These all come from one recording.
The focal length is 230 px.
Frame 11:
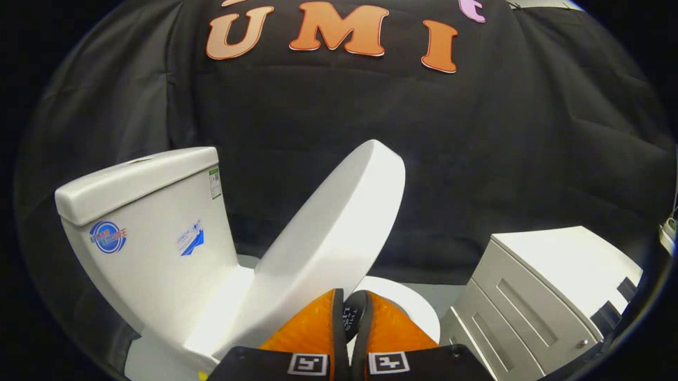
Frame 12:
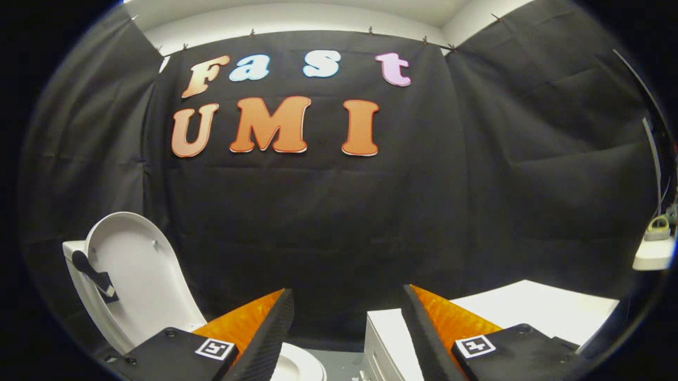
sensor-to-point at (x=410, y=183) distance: 1144mm
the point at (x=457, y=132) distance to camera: 1152mm
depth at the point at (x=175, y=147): 1201mm
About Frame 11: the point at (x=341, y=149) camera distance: 1059mm
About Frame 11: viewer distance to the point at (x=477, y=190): 1075mm
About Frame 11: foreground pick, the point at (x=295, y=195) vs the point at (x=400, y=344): The point at (x=400, y=344)
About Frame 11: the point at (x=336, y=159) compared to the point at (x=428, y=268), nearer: The point at (x=336, y=159)
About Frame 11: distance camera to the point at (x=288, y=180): 1138mm
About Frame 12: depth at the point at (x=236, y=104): 1191mm
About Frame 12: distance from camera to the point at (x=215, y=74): 1200mm
